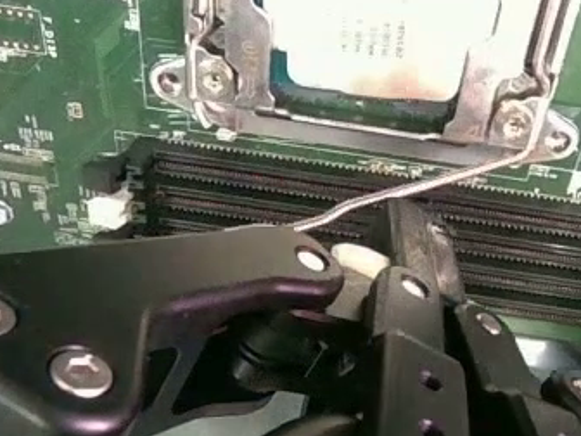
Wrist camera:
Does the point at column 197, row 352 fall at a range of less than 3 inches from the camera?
no
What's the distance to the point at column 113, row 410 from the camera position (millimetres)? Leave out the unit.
69
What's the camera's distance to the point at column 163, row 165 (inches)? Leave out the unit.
7.2
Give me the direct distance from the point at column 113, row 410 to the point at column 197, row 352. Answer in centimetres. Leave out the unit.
2.9
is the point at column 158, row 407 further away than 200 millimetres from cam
no
